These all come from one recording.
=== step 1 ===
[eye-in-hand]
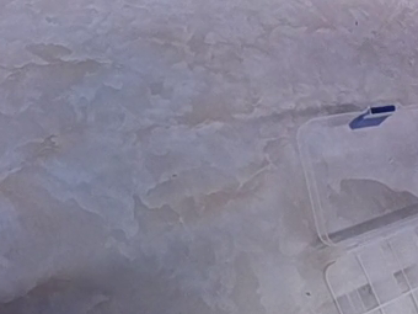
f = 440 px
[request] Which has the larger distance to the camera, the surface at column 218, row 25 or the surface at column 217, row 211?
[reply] the surface at column 218, row 25
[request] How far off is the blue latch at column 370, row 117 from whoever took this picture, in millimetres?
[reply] 244 mm
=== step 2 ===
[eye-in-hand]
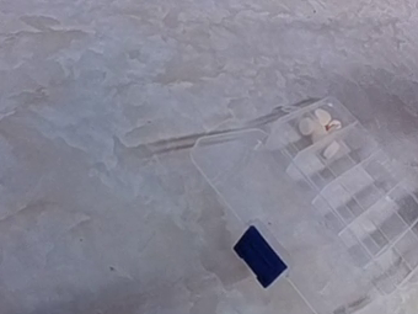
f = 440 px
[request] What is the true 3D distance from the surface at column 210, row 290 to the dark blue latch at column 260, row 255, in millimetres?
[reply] 32 mm
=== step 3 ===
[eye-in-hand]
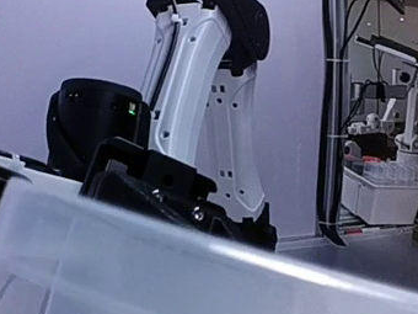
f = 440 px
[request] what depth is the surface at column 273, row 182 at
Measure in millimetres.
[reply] 829 mm
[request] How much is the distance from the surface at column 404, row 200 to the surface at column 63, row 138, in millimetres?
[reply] 830 mm
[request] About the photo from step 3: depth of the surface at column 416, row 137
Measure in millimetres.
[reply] 1325 mm
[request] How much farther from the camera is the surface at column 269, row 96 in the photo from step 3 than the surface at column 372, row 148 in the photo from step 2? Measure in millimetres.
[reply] 495 mm
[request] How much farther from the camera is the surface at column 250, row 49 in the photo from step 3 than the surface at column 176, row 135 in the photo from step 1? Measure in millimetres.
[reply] 197 mm
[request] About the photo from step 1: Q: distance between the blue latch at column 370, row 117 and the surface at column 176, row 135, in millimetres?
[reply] 114 mm
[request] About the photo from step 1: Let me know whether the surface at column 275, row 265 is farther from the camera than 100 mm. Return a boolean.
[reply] true
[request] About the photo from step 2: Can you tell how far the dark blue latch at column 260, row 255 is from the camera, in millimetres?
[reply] 191 mm
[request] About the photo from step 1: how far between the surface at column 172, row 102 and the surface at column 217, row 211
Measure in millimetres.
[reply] 72 mm
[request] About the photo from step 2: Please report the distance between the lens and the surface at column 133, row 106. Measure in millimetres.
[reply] 258 mm
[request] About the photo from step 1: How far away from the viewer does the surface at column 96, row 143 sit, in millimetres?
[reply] 224 mm
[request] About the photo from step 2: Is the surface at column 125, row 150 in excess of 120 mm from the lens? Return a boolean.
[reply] true
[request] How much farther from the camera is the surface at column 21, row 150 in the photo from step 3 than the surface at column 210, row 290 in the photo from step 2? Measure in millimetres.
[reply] 499 mm
